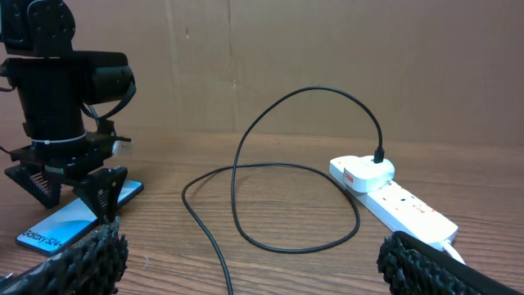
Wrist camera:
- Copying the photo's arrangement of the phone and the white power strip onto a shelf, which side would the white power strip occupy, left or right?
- right
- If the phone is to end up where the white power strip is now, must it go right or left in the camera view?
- right
